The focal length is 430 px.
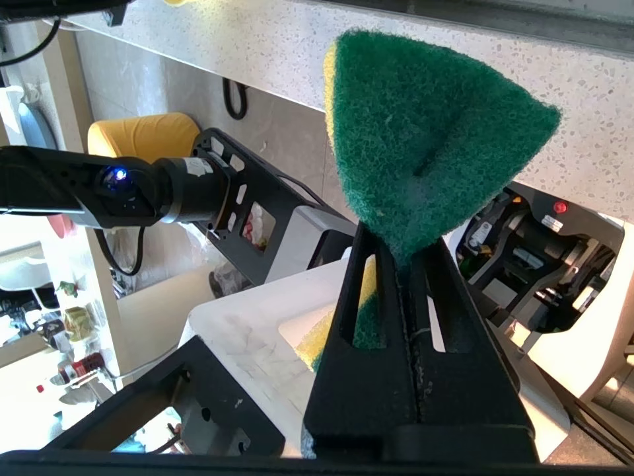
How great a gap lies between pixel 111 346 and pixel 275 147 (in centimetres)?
102.7

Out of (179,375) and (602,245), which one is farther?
(602,245)

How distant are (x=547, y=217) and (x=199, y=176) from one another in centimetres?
75.2

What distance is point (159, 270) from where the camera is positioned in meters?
3.440

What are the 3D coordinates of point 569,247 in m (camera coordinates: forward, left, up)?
(0.946, -0.592, -0.022)

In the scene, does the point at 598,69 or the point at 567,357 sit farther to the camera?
the point at 567,357

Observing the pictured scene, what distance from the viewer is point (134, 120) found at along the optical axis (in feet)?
7.116

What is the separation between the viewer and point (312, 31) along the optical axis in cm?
42.0

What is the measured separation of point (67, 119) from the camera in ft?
3.693

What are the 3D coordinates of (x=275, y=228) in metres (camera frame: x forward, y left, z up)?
(0.558, 0.053, 0.012)

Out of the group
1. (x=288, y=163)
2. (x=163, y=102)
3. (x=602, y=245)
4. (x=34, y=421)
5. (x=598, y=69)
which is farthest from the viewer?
(x=34, y=421)

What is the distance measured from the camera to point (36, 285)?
390.2 cm

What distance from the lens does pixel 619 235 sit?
813 mm

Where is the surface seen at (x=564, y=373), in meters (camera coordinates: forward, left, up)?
(0.979, -0.603, -0.331)

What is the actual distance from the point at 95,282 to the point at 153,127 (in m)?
1.058

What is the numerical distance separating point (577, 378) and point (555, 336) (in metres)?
0.112

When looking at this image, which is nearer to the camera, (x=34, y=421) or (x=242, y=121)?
(x=242, y=121)

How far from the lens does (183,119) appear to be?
2345 millimetres

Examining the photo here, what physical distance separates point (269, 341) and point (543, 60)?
0.887 feet

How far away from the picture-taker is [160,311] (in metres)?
2.043

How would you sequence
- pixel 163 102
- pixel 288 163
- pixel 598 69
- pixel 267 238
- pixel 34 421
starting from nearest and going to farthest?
pixel 598 69
pixel 267 238
pixel 288 163
pixel 163 102
pixel 34 421

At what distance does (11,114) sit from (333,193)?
1067 millimetres

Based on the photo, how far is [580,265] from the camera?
3.158 ft
